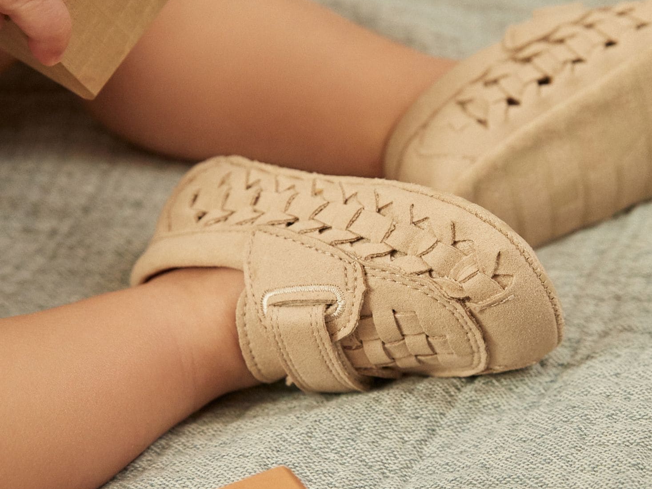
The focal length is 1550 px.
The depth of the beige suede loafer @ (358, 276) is 15 in.
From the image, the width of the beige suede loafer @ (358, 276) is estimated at 2 in.
